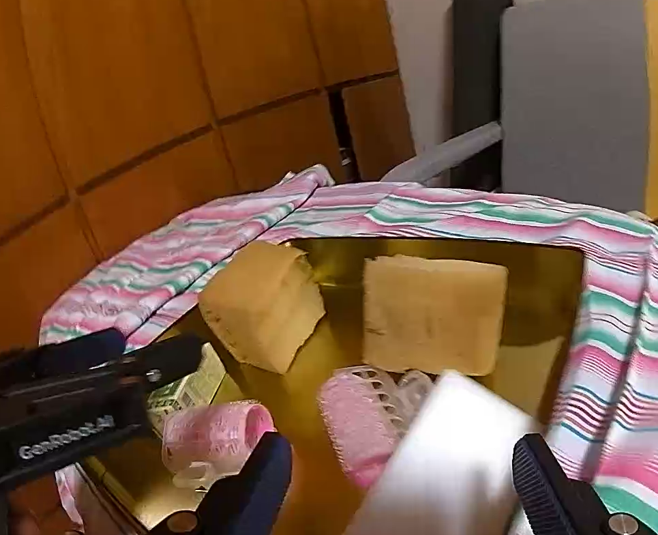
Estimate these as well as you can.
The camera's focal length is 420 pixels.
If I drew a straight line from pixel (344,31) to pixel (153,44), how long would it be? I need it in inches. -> I get 24.6 in.
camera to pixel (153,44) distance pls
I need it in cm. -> Maybe 79.7 cm.
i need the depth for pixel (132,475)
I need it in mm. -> It's 246 mm away.
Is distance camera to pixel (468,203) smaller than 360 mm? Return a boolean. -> False
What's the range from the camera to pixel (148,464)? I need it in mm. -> Maybe 254 mm.
